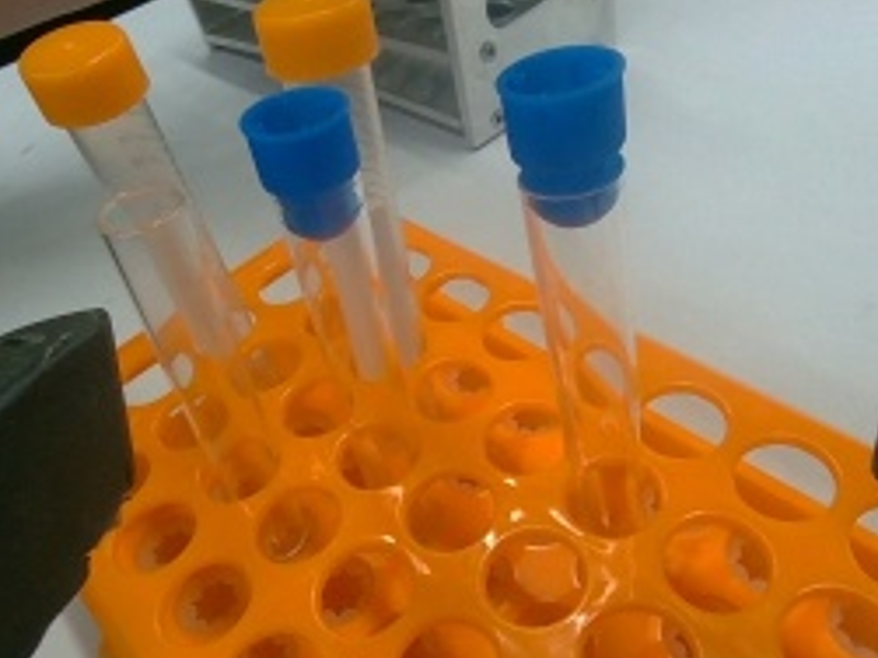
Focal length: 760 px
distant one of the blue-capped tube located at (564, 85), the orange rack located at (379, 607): the orange rack
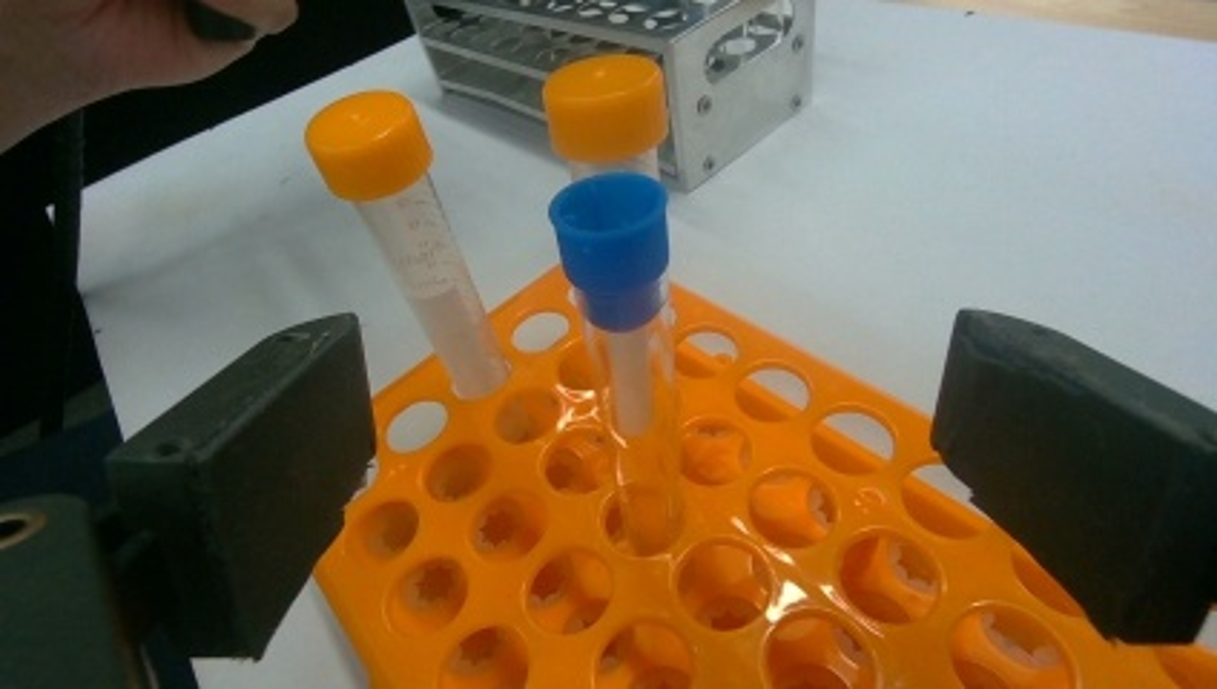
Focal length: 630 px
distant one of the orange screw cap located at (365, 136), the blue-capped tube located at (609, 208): the orange screw cap
